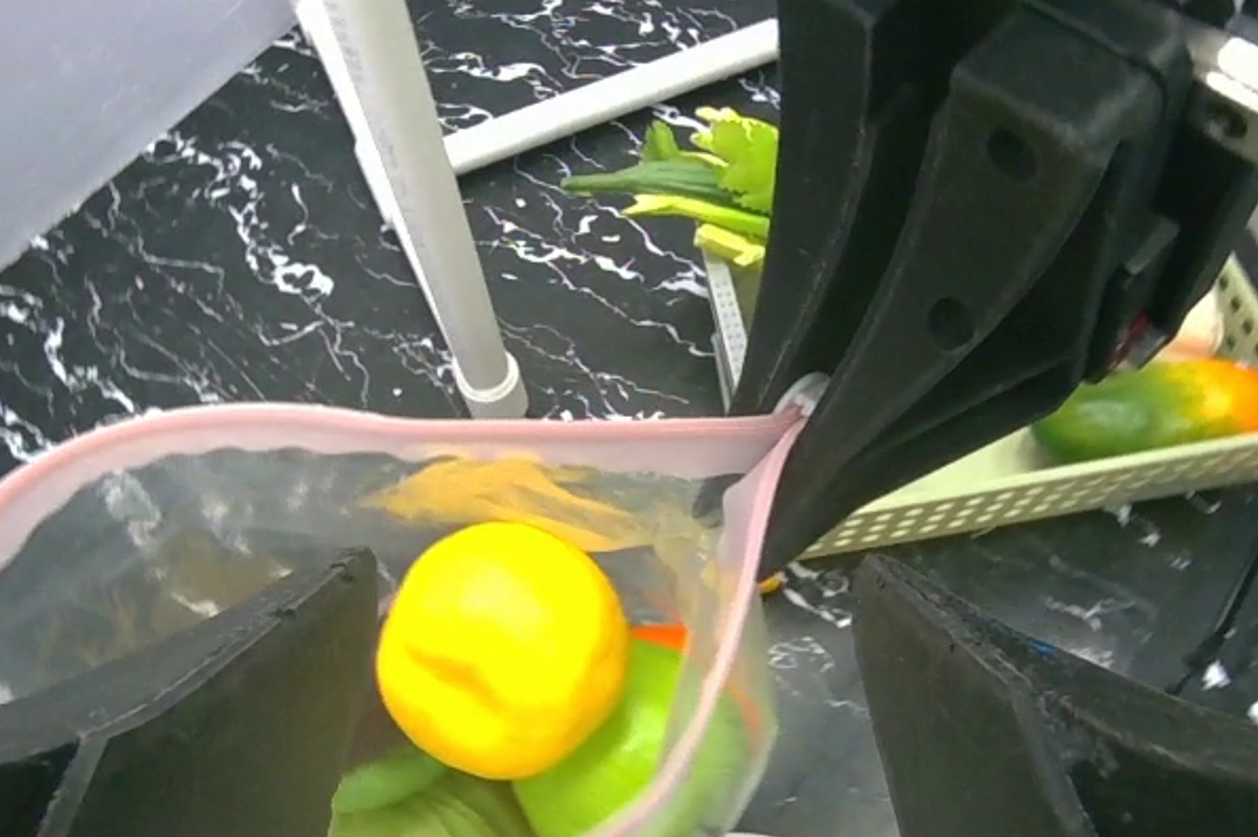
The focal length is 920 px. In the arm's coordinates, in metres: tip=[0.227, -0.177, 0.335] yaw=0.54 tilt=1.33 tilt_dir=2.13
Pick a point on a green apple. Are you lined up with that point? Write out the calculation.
Green apple: pixel (633, 751)
Spot straight below the gripper: (647, 727)
Error right in the image ~ -0.004 m
Error up in the image ~ -0.006 m
Image right, in the arm's axes = (cos(yaw), sin(yaw)) = (cos(0.54), sin(0.54)) = (0.858, 0.514)
Image up, in the arm's axes = (-sin(yaw), cos(yaw)) = (-0.514, 0.858)
Move = error right * image right + error up * image up = -0.004 * (0.858, 0.514) + (-0.006) * (-0.514, 0.858) = (0.000, -0.007) m
Target = tip + move = (0.227, -0.177) + (0.000, -0.007) = (0.227, -0.184) m
Distance to move = sqrt(0.000**2 + (-0.007)**2) = 0.007 m
Lined up (within 0.02 m)? 0.007 < 0.02, so yes
